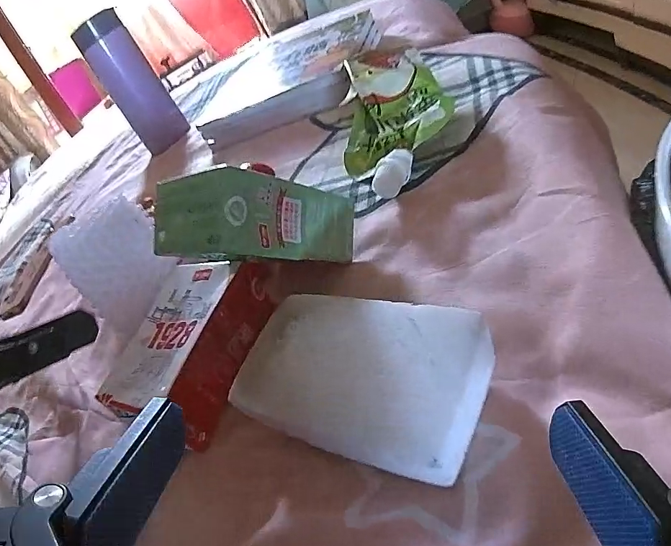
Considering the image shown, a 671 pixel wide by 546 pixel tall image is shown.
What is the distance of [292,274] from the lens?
225mm

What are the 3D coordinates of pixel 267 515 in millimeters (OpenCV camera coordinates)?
(-26, 86, 141)

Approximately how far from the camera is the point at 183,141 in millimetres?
492

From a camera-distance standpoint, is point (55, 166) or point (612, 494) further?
point (55, 166)

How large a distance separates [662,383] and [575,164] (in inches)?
4.21

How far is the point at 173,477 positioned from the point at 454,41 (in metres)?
0.41

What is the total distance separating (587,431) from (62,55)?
4.06 m

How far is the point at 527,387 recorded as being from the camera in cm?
13.1

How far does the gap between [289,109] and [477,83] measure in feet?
0.55

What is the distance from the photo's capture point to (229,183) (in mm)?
155

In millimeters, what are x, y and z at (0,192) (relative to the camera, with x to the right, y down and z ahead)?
(-1766, -417, 1816)

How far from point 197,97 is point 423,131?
0.47 meters

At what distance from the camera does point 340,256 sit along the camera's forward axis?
209 mm

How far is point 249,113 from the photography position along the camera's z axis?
1.247 ft

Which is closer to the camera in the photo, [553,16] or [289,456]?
[289,456]

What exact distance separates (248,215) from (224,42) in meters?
3.71

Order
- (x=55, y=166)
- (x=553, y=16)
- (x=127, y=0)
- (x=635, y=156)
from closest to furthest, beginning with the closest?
(x=635, y=156) < (x=553, y=16) < (x=55, y=166) < (x=127, y=0)

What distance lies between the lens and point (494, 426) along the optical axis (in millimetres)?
127

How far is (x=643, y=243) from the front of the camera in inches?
5.24

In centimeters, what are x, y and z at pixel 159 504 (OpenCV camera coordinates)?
(-7.8, 10.0, 16.5)

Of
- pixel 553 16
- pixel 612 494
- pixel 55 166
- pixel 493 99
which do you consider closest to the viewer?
pixel 612 494

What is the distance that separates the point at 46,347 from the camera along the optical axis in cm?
17.5

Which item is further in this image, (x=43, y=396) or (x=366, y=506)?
(x=43, y=396)
